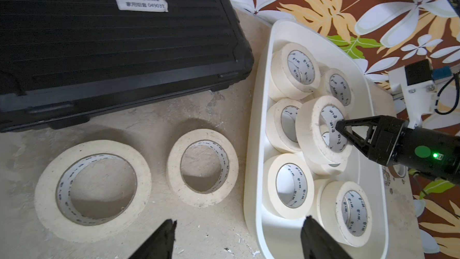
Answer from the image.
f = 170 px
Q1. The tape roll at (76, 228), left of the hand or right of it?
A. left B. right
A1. A

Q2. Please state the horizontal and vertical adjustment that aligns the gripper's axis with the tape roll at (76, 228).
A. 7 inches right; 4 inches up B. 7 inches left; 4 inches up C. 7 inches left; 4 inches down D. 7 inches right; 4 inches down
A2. C

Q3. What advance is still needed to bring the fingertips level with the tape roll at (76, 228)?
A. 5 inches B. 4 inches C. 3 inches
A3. C

